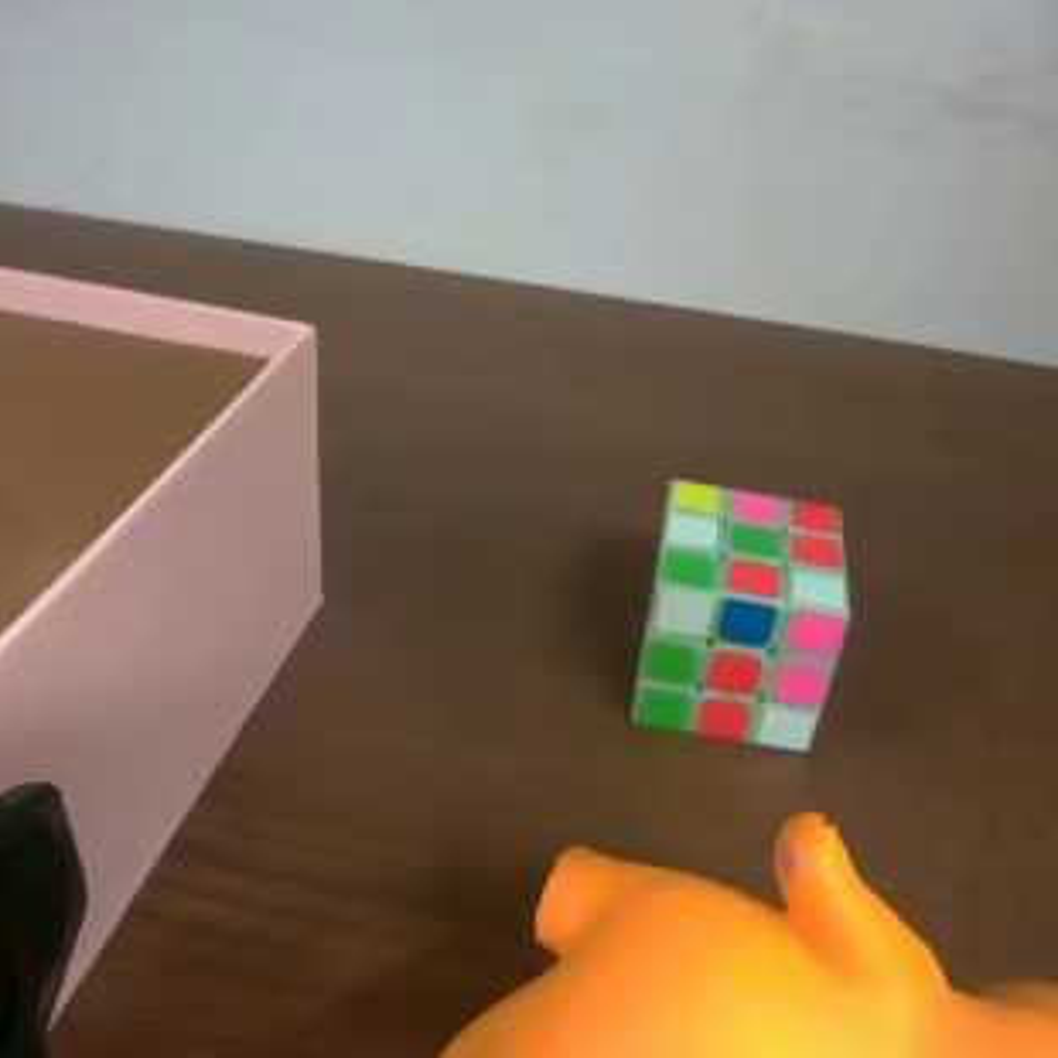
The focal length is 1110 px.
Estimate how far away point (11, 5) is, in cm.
58.2
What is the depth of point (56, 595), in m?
0.21
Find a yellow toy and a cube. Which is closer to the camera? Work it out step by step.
Yellow toy: at (697, 974), depth ≈ 20.4 cm
Cube: at (749, 612), depth ≈ 31.5 cm
Comparison: 20.4 < 31.5
Closer: yellow toy
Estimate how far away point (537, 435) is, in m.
0.49
